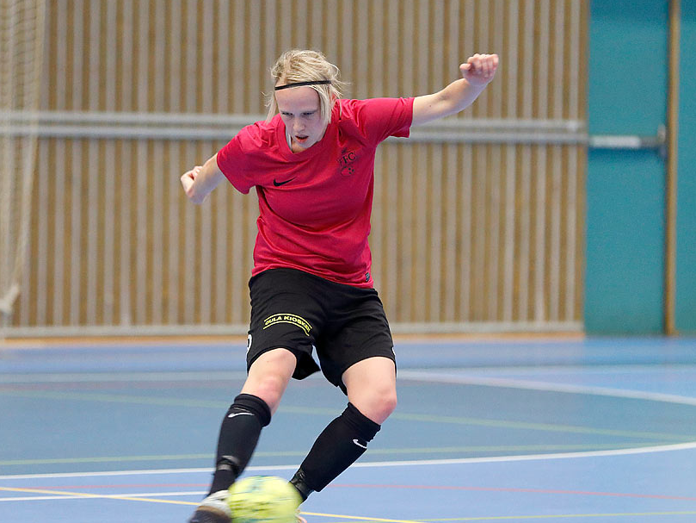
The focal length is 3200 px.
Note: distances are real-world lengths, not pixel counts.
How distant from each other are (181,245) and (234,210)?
0.57 metres

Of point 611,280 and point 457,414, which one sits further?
point 611,280

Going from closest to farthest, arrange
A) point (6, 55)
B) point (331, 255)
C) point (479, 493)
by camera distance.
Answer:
point (331, 255) < point (479, 493) < point (6, 55)

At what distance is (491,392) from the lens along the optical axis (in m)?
19.7

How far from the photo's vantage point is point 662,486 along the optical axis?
12.5m

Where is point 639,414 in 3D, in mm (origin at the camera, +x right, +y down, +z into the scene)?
(1607, 839, 17660)

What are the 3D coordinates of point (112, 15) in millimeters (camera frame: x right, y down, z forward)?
(-1973, -2059, 26697)

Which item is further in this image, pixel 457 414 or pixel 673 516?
pixel 457 414

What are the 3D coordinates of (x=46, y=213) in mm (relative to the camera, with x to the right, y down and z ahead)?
(-2512, -400, 26561)

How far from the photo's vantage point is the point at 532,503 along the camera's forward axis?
38.7 feet

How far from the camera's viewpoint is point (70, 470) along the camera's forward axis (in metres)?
13.3

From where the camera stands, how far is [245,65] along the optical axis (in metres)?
27.5

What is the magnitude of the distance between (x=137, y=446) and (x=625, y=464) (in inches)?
95.9

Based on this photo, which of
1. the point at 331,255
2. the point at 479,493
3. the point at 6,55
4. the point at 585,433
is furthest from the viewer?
the point at 6,55

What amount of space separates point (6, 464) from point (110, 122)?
43.9 feet

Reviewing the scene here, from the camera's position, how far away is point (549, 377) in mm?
21735

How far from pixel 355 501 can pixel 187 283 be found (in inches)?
612

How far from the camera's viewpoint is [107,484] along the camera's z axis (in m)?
12.5

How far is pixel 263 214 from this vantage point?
10785 mm

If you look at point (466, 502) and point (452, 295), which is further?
point (452, 295)

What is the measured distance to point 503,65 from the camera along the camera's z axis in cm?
2888

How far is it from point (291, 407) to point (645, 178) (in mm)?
12427

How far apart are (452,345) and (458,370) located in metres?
4.65
